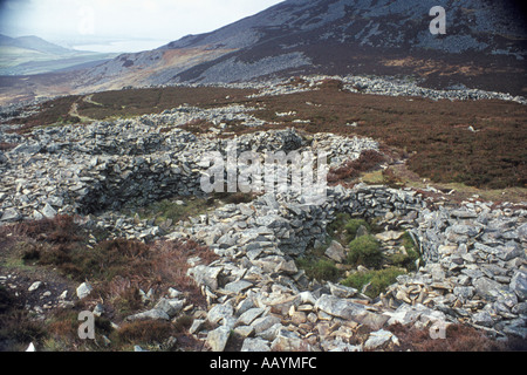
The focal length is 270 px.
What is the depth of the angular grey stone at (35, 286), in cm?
657.0
